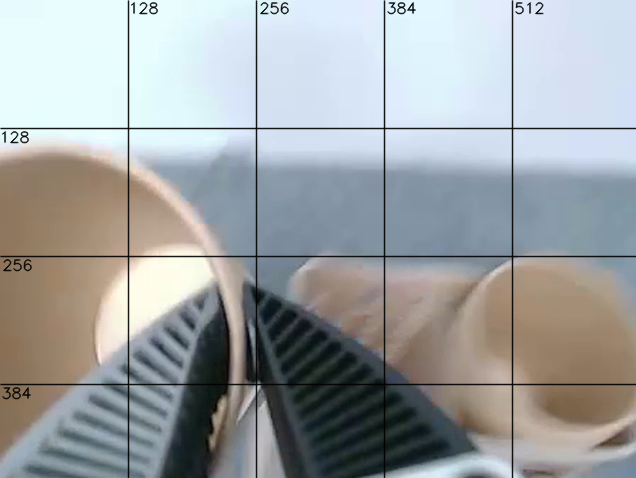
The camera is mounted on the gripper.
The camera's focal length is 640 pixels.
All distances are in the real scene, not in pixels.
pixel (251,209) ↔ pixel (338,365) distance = 41.2 centimetres
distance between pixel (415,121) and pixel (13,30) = 30.8 centimetres
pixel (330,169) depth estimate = 55.7 centimetres
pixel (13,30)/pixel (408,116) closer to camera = Pixel (13,30)
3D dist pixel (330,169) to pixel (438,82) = 12.0 centimetres
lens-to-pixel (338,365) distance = 10.4 centimetres
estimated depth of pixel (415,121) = 52.7 centimetres
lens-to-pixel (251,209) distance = 51.0 centimetres
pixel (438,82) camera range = 49.2 centimetres
